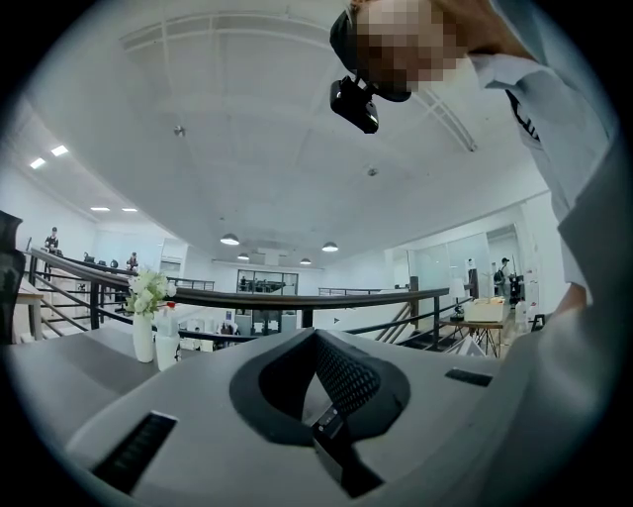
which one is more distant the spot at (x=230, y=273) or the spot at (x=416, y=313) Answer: The spot at (x=230, y=273)
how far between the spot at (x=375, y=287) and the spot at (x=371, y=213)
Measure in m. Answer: 2.36 m
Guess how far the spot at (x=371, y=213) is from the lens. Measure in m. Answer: 4.29 m
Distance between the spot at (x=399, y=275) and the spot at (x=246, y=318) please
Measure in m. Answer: 7.33 m
